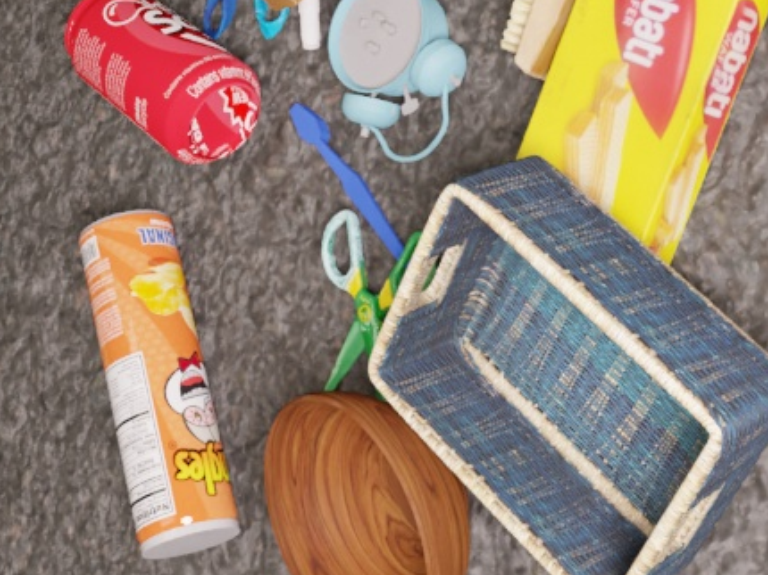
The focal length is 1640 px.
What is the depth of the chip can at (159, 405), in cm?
104.5
